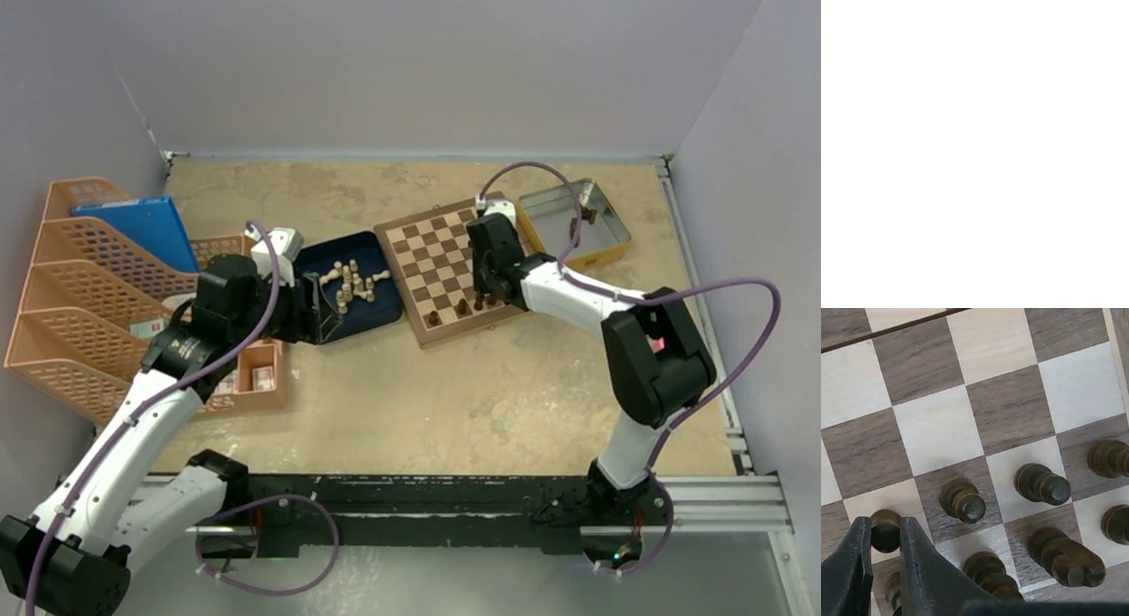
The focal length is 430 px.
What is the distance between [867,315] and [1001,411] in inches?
2.59

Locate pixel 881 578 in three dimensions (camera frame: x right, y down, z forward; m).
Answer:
(-0.039, 0.049, 0.175)

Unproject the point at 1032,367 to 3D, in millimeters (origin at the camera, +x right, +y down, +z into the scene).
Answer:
(22, -38, 182)

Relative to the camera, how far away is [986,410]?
17.9 cm

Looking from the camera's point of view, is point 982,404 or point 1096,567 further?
point 982,404

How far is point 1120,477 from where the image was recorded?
0.195 m

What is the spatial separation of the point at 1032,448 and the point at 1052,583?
60 millimetres

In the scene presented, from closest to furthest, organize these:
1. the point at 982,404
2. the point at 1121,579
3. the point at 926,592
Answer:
the point at 926,592, the point at 982,404, the point at 1121,579

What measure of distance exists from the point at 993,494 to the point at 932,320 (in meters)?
0.074

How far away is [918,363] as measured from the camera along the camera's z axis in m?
0.171

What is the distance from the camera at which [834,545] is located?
0.554 feet

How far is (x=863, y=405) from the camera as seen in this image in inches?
6.58

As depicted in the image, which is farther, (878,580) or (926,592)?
(878,580)

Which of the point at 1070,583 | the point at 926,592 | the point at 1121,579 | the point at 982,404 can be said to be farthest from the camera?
the point at 1121,579

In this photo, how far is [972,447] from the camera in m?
0.179

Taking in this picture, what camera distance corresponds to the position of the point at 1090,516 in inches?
7.62

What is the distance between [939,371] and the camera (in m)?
0.173

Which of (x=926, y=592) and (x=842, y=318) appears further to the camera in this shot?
(x=842, y=318)

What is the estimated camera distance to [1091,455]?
0.190m

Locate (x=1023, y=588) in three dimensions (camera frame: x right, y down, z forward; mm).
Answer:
(21, 55, 190)

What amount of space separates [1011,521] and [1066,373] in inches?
2.53

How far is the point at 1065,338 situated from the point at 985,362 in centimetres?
3.4

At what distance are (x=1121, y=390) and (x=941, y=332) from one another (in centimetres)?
7.8
